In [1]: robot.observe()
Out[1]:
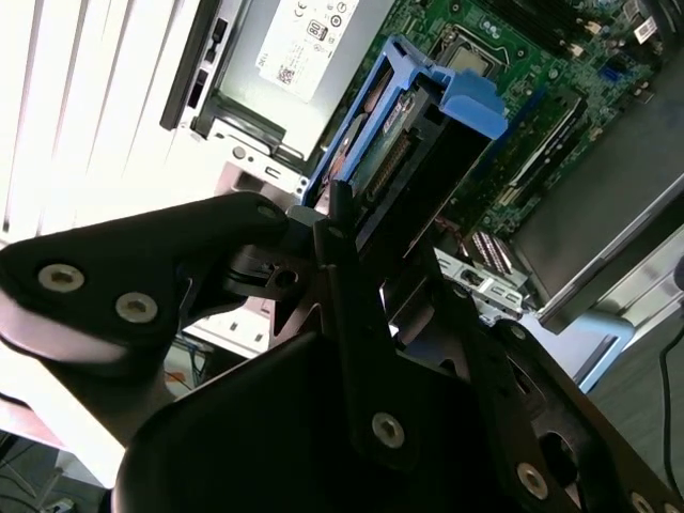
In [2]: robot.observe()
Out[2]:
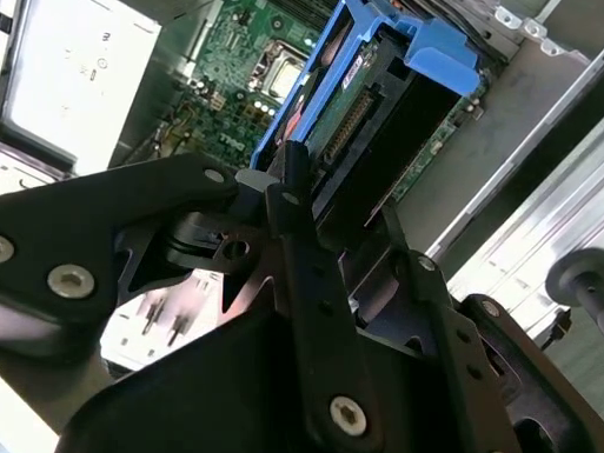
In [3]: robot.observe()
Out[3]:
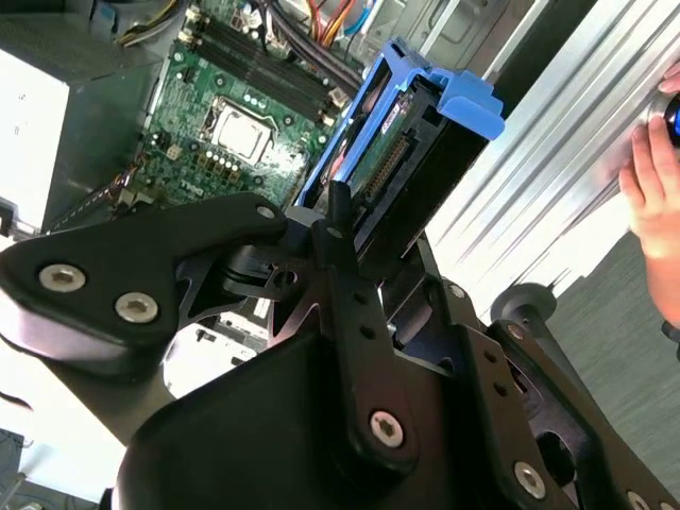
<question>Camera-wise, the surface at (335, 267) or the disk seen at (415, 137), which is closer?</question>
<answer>surface at (335, 267)</answer>
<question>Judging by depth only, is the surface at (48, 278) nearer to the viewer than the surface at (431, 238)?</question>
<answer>Yes</answer>
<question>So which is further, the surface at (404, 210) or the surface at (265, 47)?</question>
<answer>surface at (265, 47)</answer>
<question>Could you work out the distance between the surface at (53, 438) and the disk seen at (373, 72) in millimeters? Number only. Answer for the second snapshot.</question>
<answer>109</answer>
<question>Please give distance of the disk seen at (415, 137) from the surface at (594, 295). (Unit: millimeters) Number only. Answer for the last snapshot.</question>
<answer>1681</answer>
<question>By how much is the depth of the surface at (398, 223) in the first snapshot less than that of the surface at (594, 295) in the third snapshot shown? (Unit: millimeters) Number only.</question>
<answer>1389</answer>
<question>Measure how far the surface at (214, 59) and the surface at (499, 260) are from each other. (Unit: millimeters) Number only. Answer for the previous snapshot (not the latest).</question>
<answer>385</answer>
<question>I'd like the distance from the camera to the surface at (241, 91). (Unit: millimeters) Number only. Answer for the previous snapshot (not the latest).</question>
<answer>438</answer>
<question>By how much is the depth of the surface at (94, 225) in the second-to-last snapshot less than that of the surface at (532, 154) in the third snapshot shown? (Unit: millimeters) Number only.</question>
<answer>360</answer>
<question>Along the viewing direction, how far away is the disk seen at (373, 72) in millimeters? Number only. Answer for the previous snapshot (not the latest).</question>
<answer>126</answer>
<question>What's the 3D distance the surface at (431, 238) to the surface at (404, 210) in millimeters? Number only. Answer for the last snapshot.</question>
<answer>378</answer>
